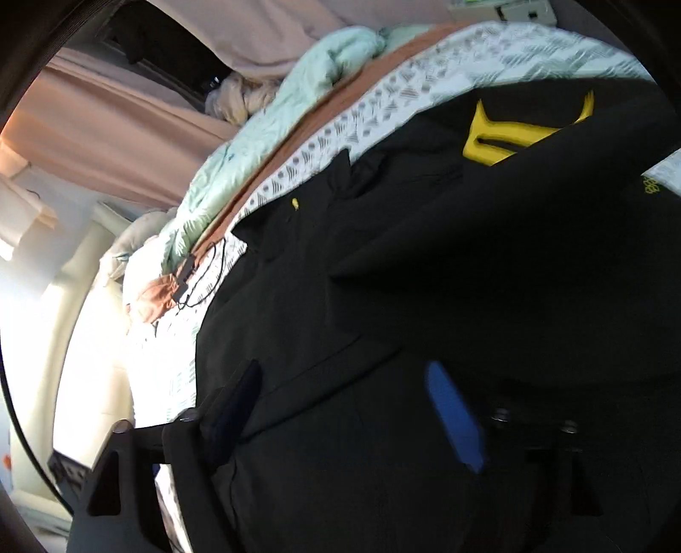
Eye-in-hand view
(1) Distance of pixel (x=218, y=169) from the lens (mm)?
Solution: 966 millimeters.
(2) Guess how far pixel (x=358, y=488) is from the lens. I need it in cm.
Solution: 15.1 centimeters.
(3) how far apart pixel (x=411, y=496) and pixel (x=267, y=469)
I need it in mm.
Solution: 153 millimeters.
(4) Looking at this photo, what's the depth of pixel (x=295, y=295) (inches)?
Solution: 11.4 inches.
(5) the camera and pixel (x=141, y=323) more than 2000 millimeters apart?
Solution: No.
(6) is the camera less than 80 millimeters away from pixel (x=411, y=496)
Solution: No.
